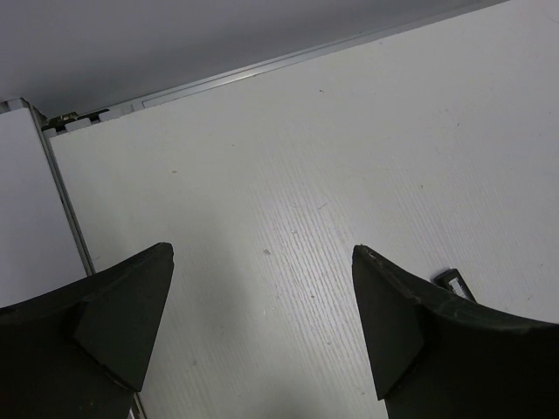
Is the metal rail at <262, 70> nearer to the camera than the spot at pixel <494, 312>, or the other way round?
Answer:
the spot at pixel <494, 312>
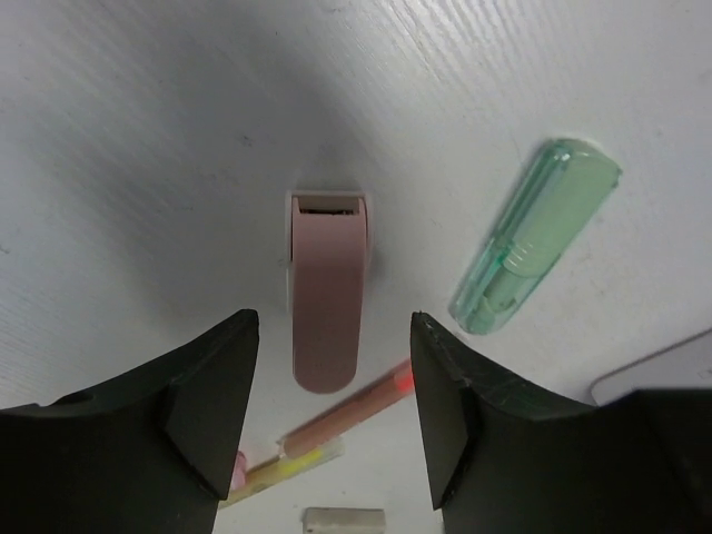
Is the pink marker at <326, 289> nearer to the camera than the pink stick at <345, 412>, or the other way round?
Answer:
the pink marker
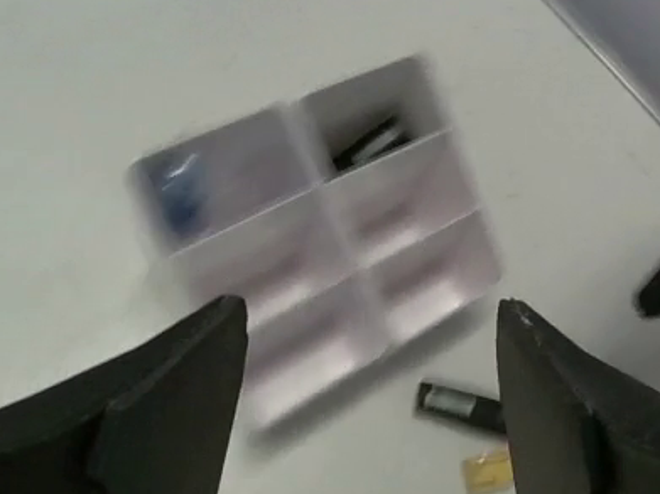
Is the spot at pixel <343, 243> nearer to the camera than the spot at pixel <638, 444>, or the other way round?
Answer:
the spot at pixel <638, 444>
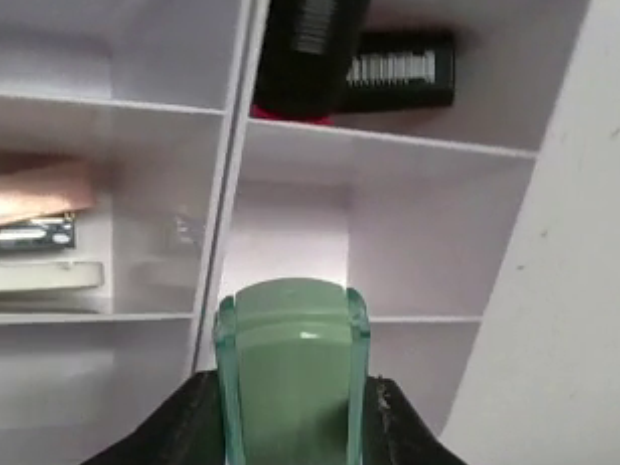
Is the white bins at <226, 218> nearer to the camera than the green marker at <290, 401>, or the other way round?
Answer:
the green marker
